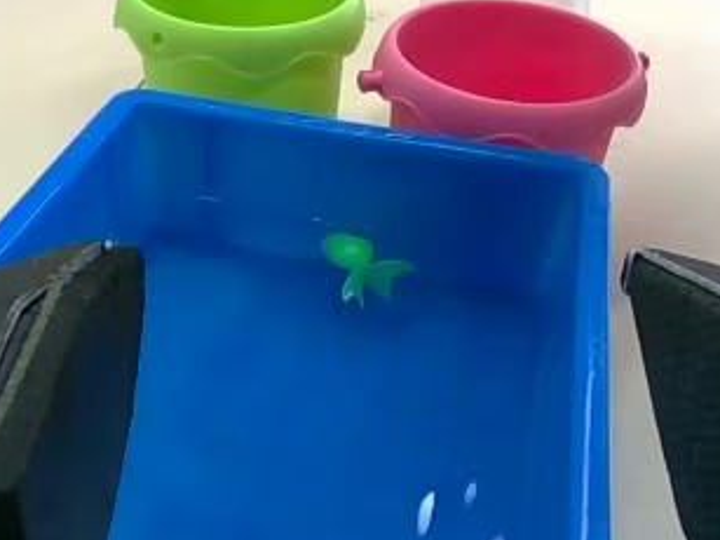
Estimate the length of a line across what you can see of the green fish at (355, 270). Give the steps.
Real span ~ 3.1 cm
Endpoints: (324, 254), (390, 289)
Span in pixels = sqrt((390 - 324)**2 + (289 - 254)**2) = 75 px
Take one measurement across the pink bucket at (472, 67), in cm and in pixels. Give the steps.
Real span ~ 11.7 cm
Endpoints: (377, 52), (646, 95)
Span in pixels = sqrt((646 - 377)**2 + (95 - 52)**2) = 272 px
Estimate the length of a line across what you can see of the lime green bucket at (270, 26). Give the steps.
Real span ~ 11.3 cm
Endpoints: (119, 3), (358, 40)
Span in pixels = sqrt((358 - 119)**2 + (40 - 3)**2) = 242 px
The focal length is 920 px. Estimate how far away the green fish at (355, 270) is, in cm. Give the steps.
Depth = focal length * real span / span in pixels = 920 * 3.1 / 75 = 38.0 cm
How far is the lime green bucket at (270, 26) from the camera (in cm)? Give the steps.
Depth = focal length * real span / span in pixels = 920 * 11.3 / 242 = 43.0 cm
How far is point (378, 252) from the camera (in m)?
0.383
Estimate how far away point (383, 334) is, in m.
0.357
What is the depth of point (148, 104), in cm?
37.4
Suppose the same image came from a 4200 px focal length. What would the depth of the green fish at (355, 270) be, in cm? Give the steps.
Depth = focal length * real span / span in pixels = 4200 * 3.1 / 75 = 173.6 cm
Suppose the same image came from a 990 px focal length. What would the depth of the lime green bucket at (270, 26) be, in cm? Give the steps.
Depth = focal length * real span / span in pixels = 990 * 11.3 / 242 = 46.2 cm
